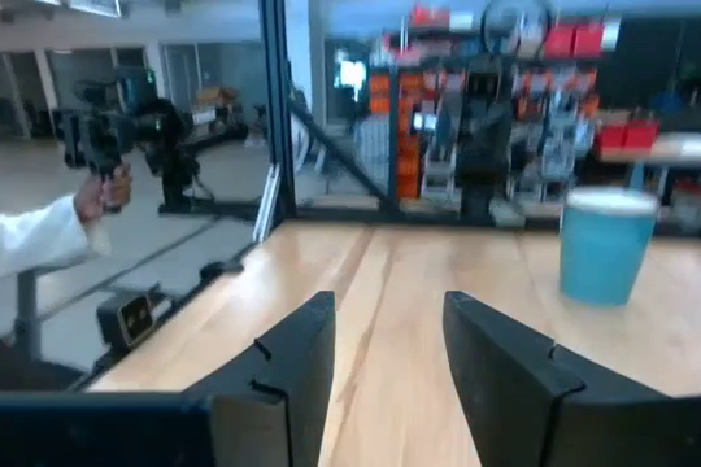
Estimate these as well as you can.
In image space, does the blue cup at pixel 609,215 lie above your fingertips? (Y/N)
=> Y.
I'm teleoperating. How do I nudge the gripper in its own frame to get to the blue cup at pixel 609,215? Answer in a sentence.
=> The TCP reaches the blue cup at pixel 609,215 after a tool-frame translation of 266 millimeters right, 79 millimeters down and 324 millimeters forward.
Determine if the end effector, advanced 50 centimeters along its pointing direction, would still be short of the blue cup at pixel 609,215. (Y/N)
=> N
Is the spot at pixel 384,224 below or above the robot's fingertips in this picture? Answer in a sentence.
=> The spot at pixel 384,224 appears above the robot's fingertips in the picture.
